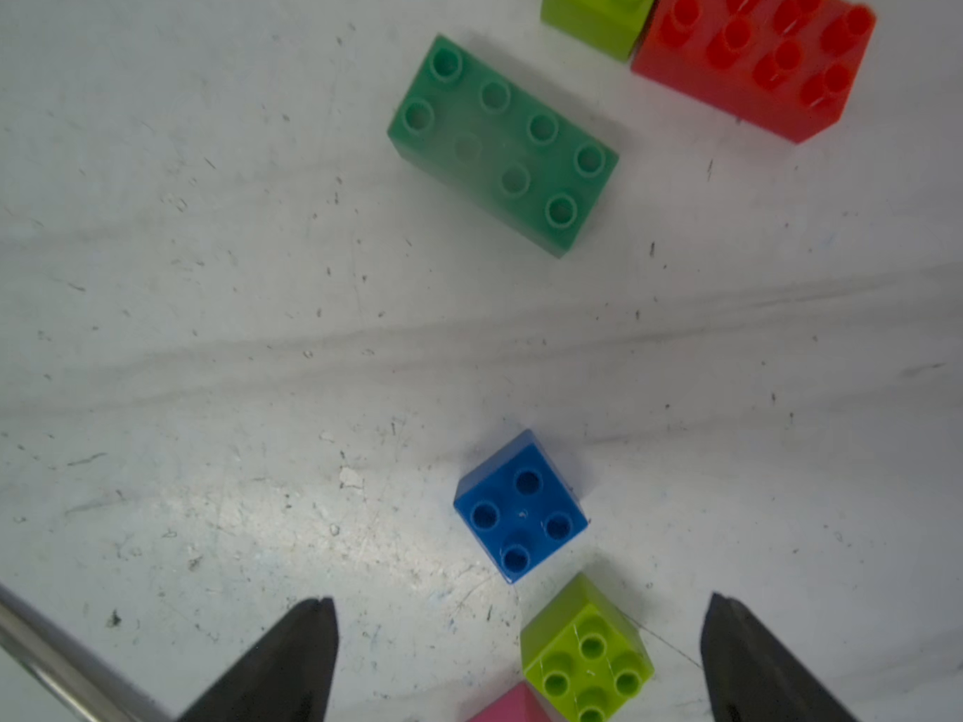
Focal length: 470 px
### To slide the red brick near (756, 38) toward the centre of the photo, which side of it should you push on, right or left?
Right

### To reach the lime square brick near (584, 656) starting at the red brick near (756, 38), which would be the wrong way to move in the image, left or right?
Right

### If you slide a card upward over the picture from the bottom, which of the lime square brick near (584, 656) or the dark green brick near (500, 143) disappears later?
The dark green brick

